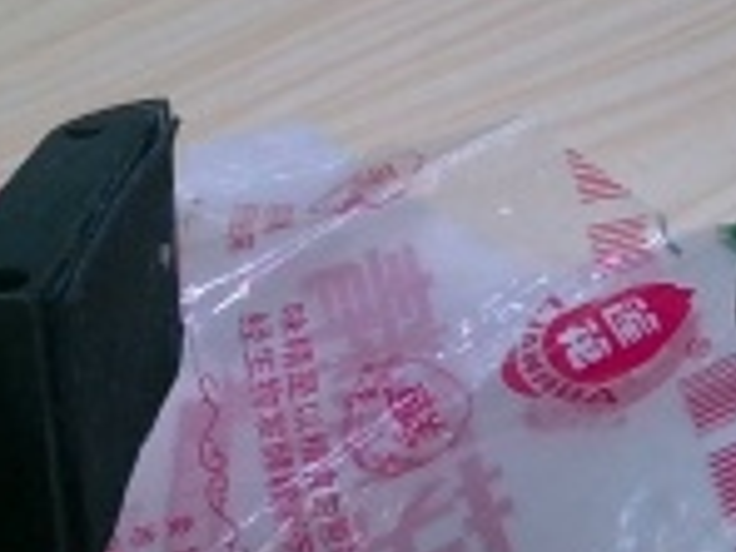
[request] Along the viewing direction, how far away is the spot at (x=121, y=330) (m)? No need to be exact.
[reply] 0.09 m.
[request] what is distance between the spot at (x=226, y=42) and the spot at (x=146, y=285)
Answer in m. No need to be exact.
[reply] 0.17 m.
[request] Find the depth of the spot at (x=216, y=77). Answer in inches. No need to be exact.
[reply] 10 in.
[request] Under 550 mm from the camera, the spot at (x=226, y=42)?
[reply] Yes.
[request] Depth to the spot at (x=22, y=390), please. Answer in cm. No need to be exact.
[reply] 8 cm.
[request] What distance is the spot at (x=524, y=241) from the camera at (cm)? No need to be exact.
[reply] 17 cm.
